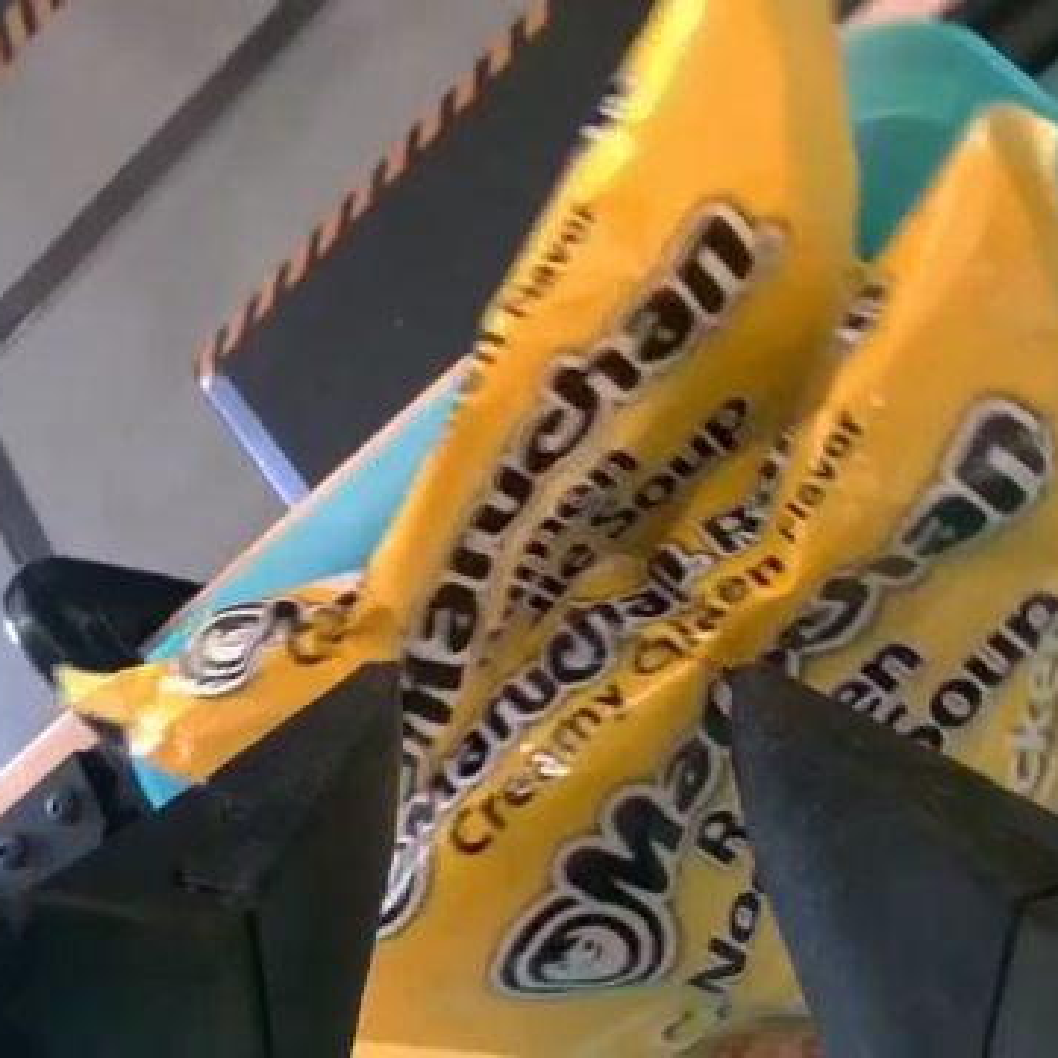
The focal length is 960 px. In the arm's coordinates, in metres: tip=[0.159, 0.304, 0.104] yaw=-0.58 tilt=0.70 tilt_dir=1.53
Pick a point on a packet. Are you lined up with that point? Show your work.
Packet: at (836, 489)
Spot straight below the gripper: (569, 704)
Offset right in the picture ≈ 0.031 m
Offset up in the picture ≈ 0.022 m
Picture right, in the arm's axes = (cos(yaw), sin(yaw)) = (cos(-0.58), sin(-0.58)) = (0.836, -0.548)
Picture up, in the arm's axes = (-sin(yaw), cos(yaw)) = (0.548, 0.836)
Move = offset right * picture right + offset up * picture up = 0.031 * (0.836, -0.548) + 0.022 * (0.548, 0.836) = (0.038, 0.001) m
Goal = tip + move = (0.159, 0.304) + (0.038, 0.001) = (0.197, 0.305) m
Distance to move = sqrt(0.038^2 + 0.001^2) = 0.038 m
Lined up (within 0.02 m)? 0.038 >= 0.02, so no
